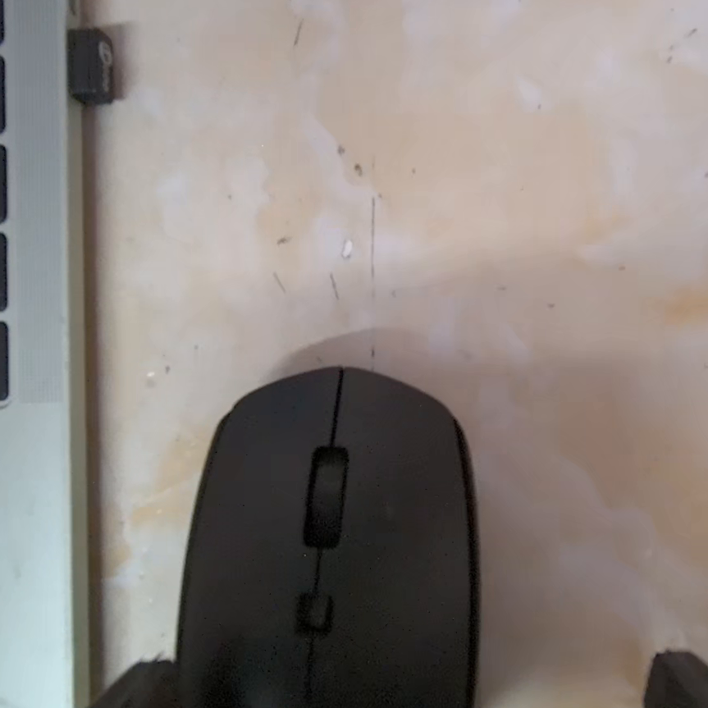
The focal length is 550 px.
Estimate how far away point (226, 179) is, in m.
0.130
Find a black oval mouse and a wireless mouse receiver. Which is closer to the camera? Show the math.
Black oval mouse: at (331, 603), depth ≈ 9.6 cm
Wireless mouse receiver: at (93, 66), depth ≈ 12.9 cm
Compare the depths: 9.6 < 12.9
Answer: black oval mouse
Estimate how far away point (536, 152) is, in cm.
12.3
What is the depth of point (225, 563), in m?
0.101
